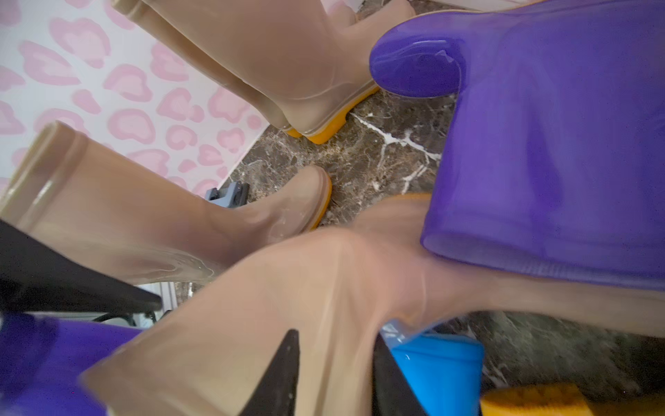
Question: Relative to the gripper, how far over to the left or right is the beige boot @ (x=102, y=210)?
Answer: 0.191 meters left

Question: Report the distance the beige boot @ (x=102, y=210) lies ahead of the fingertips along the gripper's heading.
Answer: 0.109 meters

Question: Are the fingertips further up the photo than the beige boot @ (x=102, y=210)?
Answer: no

